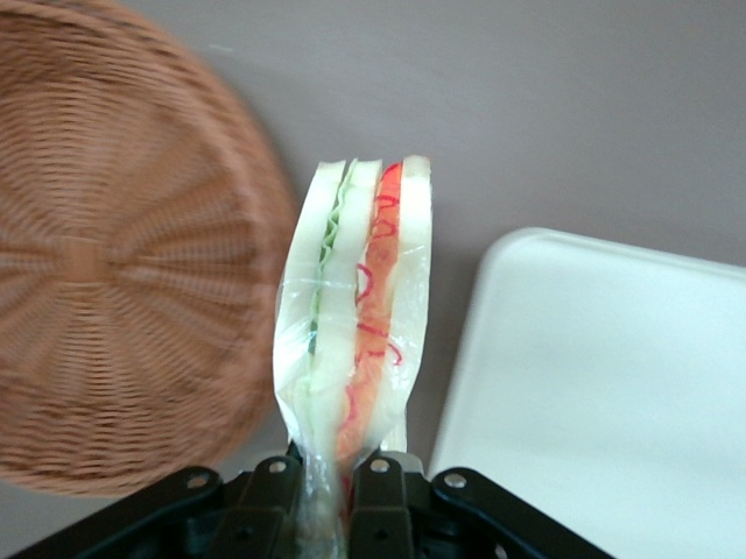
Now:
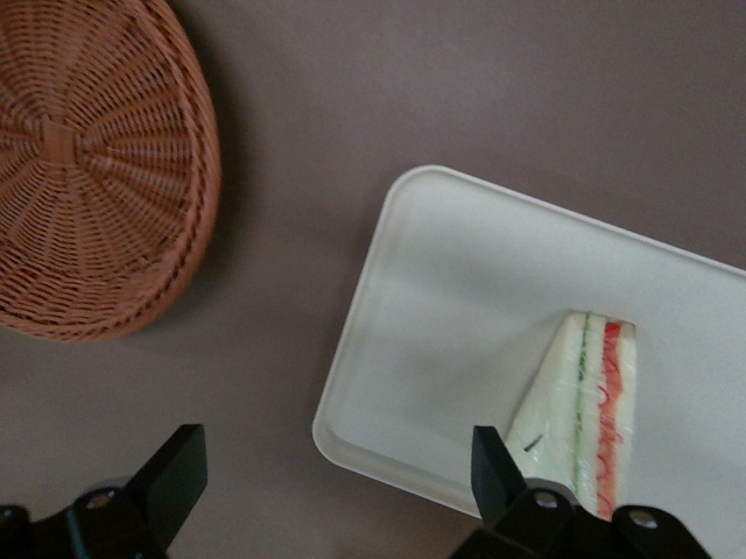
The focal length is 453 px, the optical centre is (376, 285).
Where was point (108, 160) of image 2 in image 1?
[146, 270]
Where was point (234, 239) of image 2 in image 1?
hidden
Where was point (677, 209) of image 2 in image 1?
out of view
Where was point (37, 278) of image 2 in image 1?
[62, 419]
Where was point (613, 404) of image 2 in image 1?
out of view
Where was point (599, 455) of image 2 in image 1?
out of view
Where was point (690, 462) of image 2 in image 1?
out of view
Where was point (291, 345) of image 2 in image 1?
hidden
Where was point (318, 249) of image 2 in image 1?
hidden
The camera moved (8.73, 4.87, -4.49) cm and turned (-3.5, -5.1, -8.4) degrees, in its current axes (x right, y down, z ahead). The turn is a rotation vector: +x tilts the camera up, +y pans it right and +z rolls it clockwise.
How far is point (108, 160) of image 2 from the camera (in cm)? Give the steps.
Match in image 1: (146, 270)
Lens distortion: small
Corrected for the turn = (146, 270) rotated by (3.5, 5.1, 8.4) degrees = (200, 214)
Shift in x = 200 - 108 = 92 px
Pixels from centre = 200 - 376 = -176 px
Depth = (focal length * move right - pixels from centre * move ahead) / shift = (453 * 8.73 - (-176) * (-4.49)) / 92 = (3954.69 - 790.24) / 92 = 3164.45 / 92 = 34.4 cm
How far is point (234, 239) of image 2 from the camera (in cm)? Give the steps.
Match in image 1: hidden, so can't triangulate
Depth: about 35.8 cm
